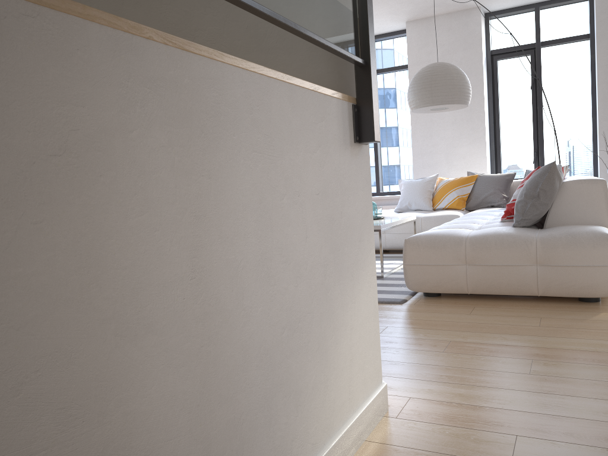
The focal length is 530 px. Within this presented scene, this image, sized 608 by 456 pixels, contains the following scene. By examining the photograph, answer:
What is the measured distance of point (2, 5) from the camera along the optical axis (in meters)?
0.63

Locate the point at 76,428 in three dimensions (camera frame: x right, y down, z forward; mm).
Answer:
(-304, 268, 703)

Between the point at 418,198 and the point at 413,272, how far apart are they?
2883 millimetres

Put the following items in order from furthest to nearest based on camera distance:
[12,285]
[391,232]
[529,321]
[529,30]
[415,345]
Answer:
[529,30], [391,232], [529,321], [415,345], [12,285]

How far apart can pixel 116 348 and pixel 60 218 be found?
0.21m

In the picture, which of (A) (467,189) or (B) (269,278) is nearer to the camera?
(B) (269,278)

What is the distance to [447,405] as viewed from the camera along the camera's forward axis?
1.83 meters

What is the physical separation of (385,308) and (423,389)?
52.5 inches

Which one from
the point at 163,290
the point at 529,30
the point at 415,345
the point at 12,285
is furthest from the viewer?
the point at 529,30

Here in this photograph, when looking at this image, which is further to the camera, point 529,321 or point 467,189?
point 467,189

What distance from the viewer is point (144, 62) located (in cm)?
83

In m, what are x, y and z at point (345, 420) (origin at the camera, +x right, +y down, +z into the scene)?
(0.12, 0.56, 1.52)

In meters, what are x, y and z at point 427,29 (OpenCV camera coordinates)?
(1.69, -2.70, 7.18)

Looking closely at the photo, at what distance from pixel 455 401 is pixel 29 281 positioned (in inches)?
62.3

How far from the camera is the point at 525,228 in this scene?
3391mm

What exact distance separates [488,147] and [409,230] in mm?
2300

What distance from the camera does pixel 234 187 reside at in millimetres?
1050

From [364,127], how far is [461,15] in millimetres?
6178

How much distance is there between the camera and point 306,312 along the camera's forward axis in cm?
132

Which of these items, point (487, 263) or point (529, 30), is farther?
point (529, 30)

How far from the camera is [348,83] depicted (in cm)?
172

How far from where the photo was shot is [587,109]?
269 inches

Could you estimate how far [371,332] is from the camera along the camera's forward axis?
1.73m
